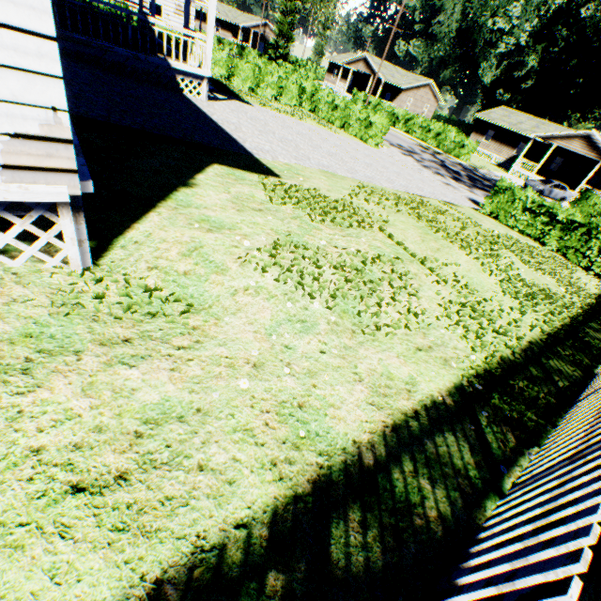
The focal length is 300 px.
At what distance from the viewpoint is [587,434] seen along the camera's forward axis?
2693 millimetres

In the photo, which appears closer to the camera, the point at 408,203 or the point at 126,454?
the point at 126,454

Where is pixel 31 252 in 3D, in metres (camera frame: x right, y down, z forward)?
(-2.70, -0.49, 3.02)

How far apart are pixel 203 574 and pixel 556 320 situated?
26.0ft

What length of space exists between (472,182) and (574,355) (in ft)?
77.7

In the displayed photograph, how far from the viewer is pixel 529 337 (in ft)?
18.6

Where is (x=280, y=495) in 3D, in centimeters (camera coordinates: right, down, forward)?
(-15, 145, 224)

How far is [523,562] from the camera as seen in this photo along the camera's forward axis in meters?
1.63

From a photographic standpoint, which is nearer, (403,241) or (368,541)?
(368,541)

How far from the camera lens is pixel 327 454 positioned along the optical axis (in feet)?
8.60

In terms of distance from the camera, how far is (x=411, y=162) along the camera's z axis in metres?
22.9

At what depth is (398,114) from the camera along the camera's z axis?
3791 cm

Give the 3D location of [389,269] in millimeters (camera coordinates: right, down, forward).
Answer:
(1528, -542, 5176)

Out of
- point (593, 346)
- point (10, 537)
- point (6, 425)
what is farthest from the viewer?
point (593, 346)

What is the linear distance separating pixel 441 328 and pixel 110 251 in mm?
4954

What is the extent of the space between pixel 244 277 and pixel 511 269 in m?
7.53

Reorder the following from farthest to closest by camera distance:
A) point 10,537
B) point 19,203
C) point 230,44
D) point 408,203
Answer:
point 230,44, point 408,203, point 19,203, point 10,537

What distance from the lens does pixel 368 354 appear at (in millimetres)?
3916

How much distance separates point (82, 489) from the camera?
6.30 ft

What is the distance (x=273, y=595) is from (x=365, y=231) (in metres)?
5.47

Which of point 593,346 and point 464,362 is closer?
point 464,362

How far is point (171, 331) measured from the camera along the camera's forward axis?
3.12 metres

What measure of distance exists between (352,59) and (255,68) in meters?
33.4
